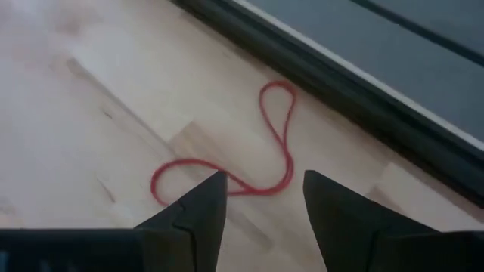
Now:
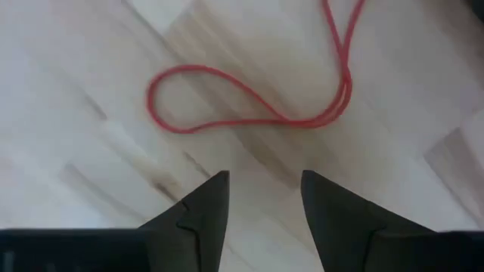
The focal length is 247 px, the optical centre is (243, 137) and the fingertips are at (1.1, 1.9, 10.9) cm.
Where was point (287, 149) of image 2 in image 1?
[257, 214]
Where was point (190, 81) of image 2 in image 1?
[183, 169]
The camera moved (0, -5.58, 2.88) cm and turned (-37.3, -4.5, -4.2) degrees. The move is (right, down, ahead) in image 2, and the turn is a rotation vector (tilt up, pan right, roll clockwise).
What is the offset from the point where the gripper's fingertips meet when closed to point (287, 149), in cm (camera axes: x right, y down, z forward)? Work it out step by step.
In image 1: (257, 214)
Lens distortion: small
With the camera's turn undone = (257, 214) rotated by (37.3, 4.5, 4.2) degrees = (278, 49)
Shift in y = 49 - 149 = -100 px
Pixels from centre = 49 - 137 = -88 px
Depth = (focal length · move down - pixels from centre · move ahead) / shift = (247 · (-5.58) - (-88) · 2.88) / (-100) = (-1378.26 - (-253.44)) / (-100) = -1124.82 / (-100) = 11.2 cm
Right of the camera = (x - centre x) · depth / focal length = (287 - 243) · 11.2 / 247 = 2.0 cm
Down from the camera = (y - centre y) · depth / focal length = (149 - 137) · 11.2 / 247 = 0.5 cm
From the fingertips = (right, down, depth) - fingertips = (2.0, 0.5, 11.2) - (1.1, 1.9, 10.9) = (0.9, -1.4, 0.3) cm
If I closed now, would that point be between the fingertips? maybe
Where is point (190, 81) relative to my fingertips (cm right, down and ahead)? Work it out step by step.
In image 1: (183, 169)
Lens distortion: small
With the camera's turn undone = (183, 169) rotated by (37.3, 4.5, 4.2) degrees = (201, -9)
Shift in y = -9 - 81 = -90 px
Pixels from centre = -9 - 137 = -146 px
Depth = (focal length · move down - pixels from centre · move ahead) / shift = (247 · (-5.58) - (-146) · 2.88) / (-90) = (-1378.26 - (-420.48)) / (-90) = -957.78 / (-90) = 10.6 cm
Right of the camera = (x - centre x) · depth / focal length = (190 - 243) · 10.6 / 247 = -2.3 cm
Down from the camera = (y - centre y) · depth / focal length = (81 - 137) · 10.6 / 247 = -2.4 cm
From the fingertips = (right, down, depth) - fingertips = (-2.3, -2.4, 10.6) - (1.1, 1.9, 10.9) = (-3.4, -4.3, -0.3) cm
If I closed now, would that point be between the fingertips? no
